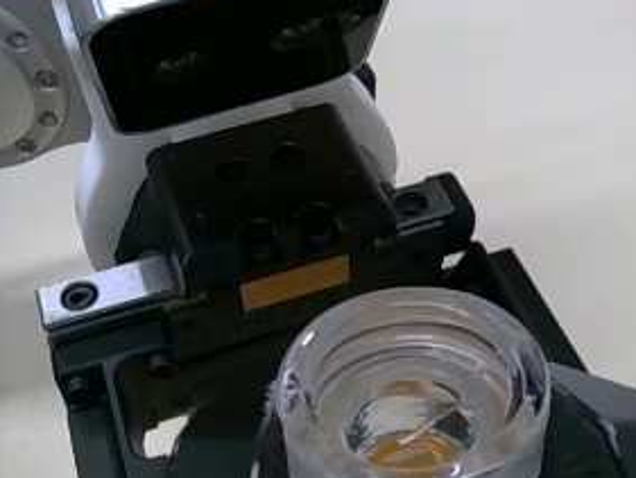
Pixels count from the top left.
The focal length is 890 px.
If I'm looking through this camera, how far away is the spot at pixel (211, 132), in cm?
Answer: Its depth is about 14.2 cm.
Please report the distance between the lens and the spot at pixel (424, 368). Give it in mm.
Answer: Roughly 93 mm.
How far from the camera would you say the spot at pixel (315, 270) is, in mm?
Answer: It's about 137 mm away.
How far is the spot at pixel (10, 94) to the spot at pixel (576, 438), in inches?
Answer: I'd say 6.6 in.
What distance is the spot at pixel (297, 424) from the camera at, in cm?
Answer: 8.8 cm.
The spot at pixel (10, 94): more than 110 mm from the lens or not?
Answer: yes
